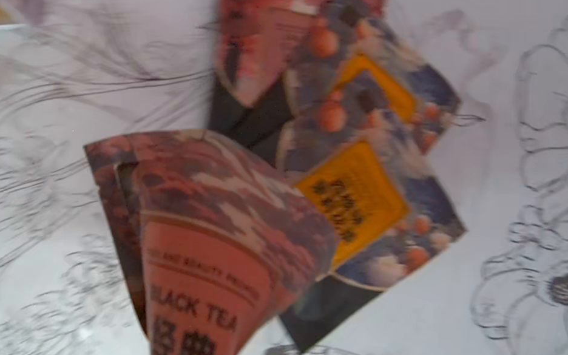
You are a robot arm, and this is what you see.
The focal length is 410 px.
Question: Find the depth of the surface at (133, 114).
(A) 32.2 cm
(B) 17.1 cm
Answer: B

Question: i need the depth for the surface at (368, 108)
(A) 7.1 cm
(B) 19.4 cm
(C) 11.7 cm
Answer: B

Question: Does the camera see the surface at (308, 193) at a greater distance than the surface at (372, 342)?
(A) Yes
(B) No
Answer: B

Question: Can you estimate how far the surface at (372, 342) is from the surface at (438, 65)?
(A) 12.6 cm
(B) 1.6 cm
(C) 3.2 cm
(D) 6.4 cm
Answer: A

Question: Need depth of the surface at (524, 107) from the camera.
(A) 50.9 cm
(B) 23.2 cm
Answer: B

